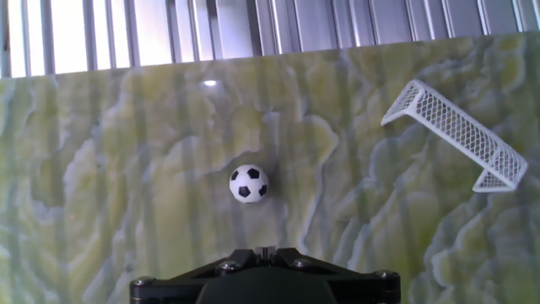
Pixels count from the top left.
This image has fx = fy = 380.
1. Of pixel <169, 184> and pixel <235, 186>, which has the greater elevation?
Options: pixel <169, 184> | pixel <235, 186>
pixel <235, 186>
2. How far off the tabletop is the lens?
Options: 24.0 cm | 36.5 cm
36.5 cm
